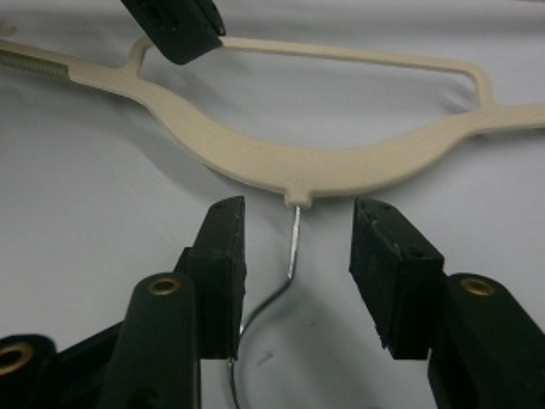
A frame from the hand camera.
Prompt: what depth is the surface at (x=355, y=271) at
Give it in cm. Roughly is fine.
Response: It's roughly 10cm from the lens.

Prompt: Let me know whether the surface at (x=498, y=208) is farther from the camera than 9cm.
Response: Yes

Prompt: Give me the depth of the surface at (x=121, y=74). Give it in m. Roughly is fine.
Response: Somewhere near 0.17m.

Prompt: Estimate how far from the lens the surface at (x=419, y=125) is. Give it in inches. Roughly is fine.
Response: 6in.

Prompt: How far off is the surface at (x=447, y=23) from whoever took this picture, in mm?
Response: The depth is 199mm.

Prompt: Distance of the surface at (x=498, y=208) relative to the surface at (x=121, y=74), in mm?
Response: Around 167mm, point to point.

